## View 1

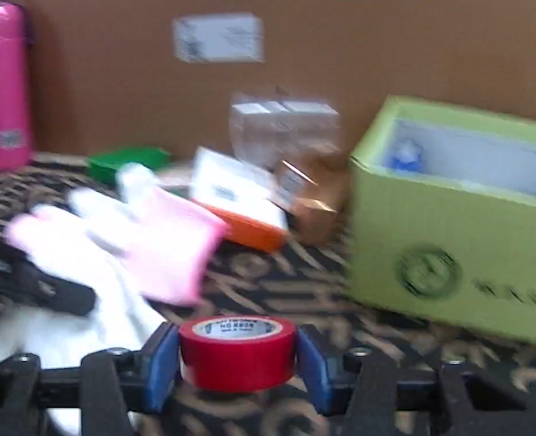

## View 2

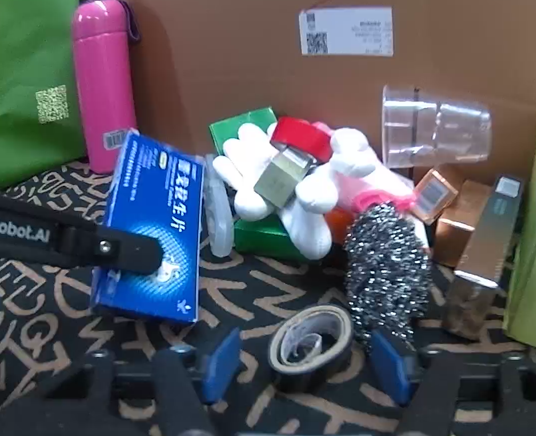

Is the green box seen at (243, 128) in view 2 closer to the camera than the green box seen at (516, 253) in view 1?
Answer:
no
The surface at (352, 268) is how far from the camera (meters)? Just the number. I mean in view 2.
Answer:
0.183
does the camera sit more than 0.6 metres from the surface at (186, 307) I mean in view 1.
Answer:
no
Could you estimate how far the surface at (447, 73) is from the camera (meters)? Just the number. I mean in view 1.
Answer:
0.318
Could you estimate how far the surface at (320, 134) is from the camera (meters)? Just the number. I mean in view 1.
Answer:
0.340
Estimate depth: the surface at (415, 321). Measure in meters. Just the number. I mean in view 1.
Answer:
0.242
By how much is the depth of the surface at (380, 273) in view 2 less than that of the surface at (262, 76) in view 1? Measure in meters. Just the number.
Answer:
0.202
